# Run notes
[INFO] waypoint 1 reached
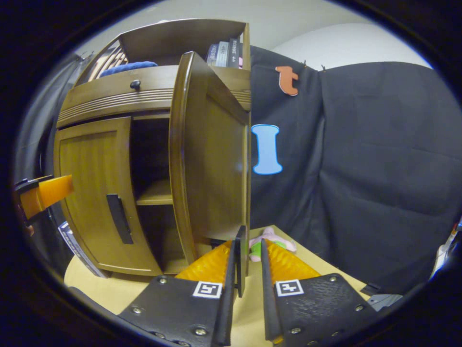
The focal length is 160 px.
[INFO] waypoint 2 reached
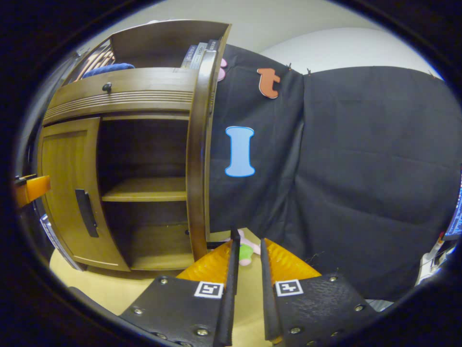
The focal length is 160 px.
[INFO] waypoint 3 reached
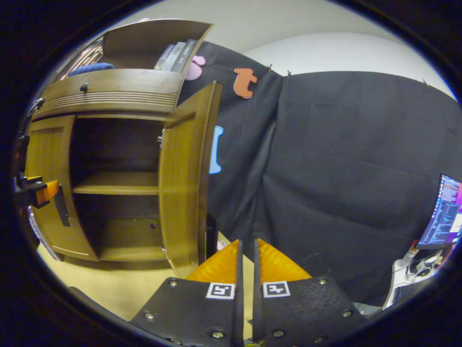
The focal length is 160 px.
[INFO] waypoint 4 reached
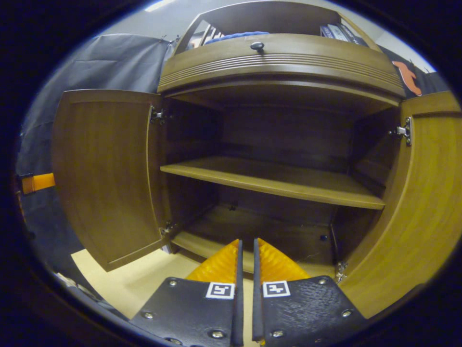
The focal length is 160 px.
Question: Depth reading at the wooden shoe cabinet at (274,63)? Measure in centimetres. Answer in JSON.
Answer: {"result_cm": 19.1}

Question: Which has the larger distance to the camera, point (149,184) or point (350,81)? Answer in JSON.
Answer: {"result": "point (149,184)"}

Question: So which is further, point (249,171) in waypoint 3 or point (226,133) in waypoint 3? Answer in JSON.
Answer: {"result": "point (249,171) in waypoint 3"}

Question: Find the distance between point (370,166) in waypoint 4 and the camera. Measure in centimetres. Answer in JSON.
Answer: {"result_cm": 26.8}

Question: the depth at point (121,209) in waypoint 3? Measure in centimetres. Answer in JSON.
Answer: {"result_cm": 62.6}

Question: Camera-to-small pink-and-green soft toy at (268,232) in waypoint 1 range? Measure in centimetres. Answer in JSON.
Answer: {"result_cm": 71.4}

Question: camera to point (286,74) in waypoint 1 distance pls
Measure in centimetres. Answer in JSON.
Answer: {"result_cm": 77.3}

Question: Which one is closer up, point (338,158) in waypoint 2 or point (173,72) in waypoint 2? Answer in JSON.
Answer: {"result": "point (173,72) in waypoint 2"}

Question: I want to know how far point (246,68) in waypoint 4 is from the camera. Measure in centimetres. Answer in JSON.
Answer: {"result_cm": 21.5}

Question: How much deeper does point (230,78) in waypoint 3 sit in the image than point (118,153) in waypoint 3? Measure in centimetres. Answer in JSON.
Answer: {"result_cm": 25.5}

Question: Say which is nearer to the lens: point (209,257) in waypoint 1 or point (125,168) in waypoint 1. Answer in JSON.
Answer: {"result": "point (209,257) in waypoint 1"}

